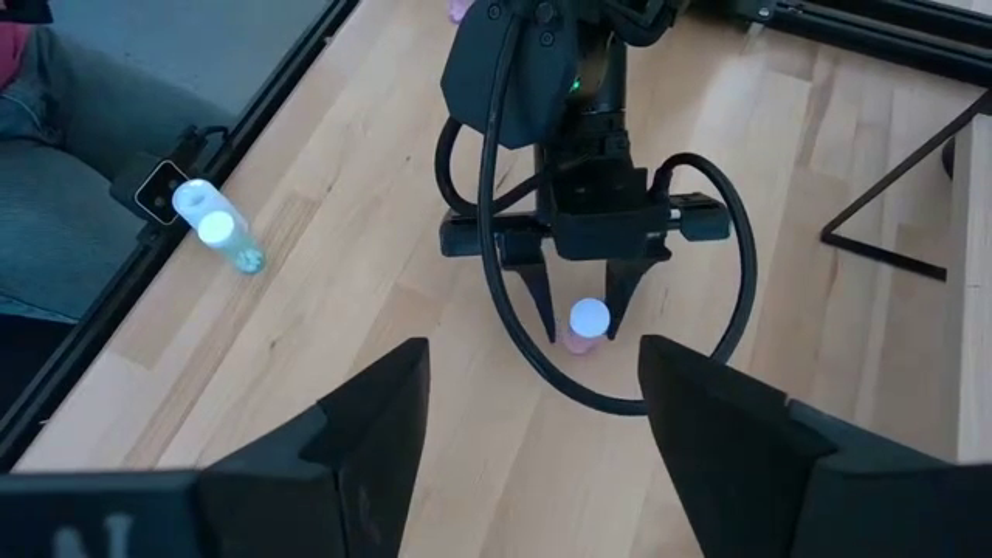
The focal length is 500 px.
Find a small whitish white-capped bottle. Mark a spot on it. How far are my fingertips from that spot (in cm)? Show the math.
Where the fingertips would meet: at (546, 359), depth ≈ 10.9 cm
Small whitish white-capped bottle: at (202, 203), depth ≈ 37.3 cm
Ahead = object depth - fingertip depth = 37.3 - 10.9 = 26.4 cm
Right of the fingertips ≈ -23.4 cm
Down from the fingertips ≈ -7.2 cm
Total distance = √(ahead² + right² + down²) = √(26.4² + (-23.4)² + (-7.2)²) = 36.0 cm
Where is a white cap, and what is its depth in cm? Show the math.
Location: (591, 312)
Edge pixels: (589, 298), (589, 337)
Span in pixels = 337 - 298 = 39 px
Actual span ≈ 2.6 cm
Distance from the camera = focal length · actual span / span in pixels = 500 · 2.6 / 39 = 33.3 cm
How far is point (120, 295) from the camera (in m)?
0.404
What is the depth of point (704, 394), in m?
0.082
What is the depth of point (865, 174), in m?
0.452
